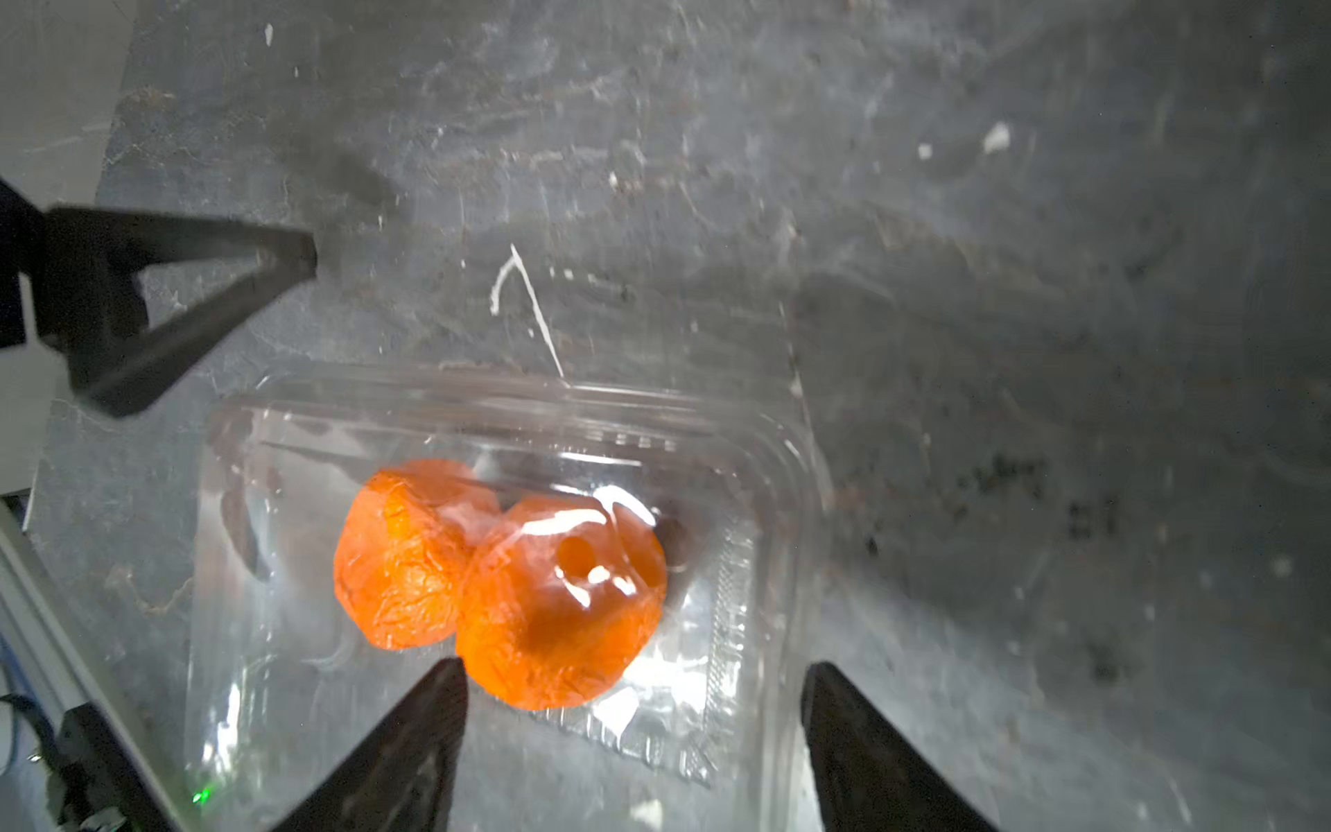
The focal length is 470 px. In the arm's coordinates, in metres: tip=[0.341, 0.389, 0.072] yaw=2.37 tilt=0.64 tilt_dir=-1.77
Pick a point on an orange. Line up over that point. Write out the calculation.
Orange: at (423, 515)
Spot straight below the gripper: (711, 598)
Gap right in the picture ≈ -0.077 m
Gap up in the picture ≈ 0.026 m
Picture right, in the arm's axes = (cos(yaw), sin(yaw)) = (cos(2.37), sin(2.37)) = (-0.717, 0.697)
Picture up, in the arm's axes = (-sin(yaw), cos(yaw)) = (-0.697, -0.717)
Move = gap right × picture right + gap up × picture up = -0.077 × (-0.717, 0.697) + 0.026 × (-0.697, -0.717) = (0.037, -0.072) m
Goal = tip + move = (0.341, 0.389) + (0.037, -0.072) = (0.378, 0.317) m
Length of the move = √(0.037² + (-0.072)²) = 0.081 m
Lined up already (within 0.02 m)? 0.081 ≥ 0.02, so no
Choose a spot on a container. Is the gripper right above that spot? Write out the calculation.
Container: at (681, 752)
Spot straight below the gripper: (711, 598)
Gap right in the picture ≈ -0.011 m
Gap up in the picture ≈ -0.047 m
Picture right, in the arm's axes = (cos(yaw), sin(yaw)) = (cos(2.37), sin(2.37)) = (-0.717, 0.697)
Picture up, in the arm's axes = (-sin(yaw), cos(yaw)) = (-0.697, -0.717)
Move = gap right × picture right + gap up × picture up = -0.011 × (-0.717, 0.697) + (-0.047) × (-0.697, -0.717) = (0.041, 0.026) m
Goal = tip + move = (0.341, 0.389) + (0.041, 0.026) = (0.382, 0.415) m
Length of the move = √(0.041² + 0.026²) = 0.049 m
Lined up (within 0.02 m)? 0.049 ≥ 0.02, so no
